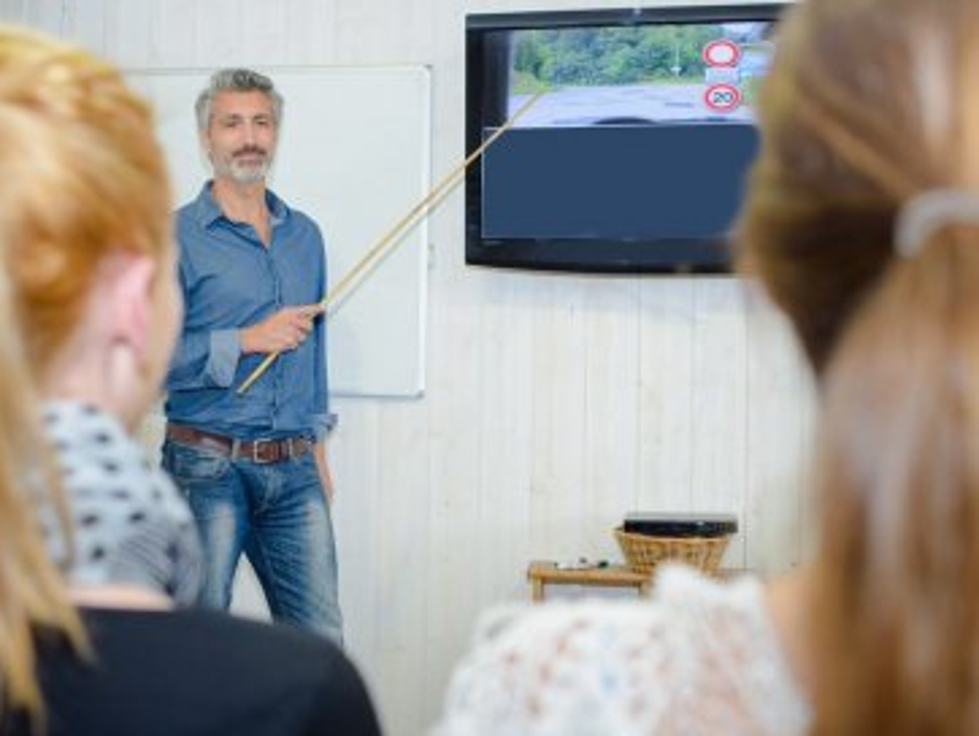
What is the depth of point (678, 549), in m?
3.791
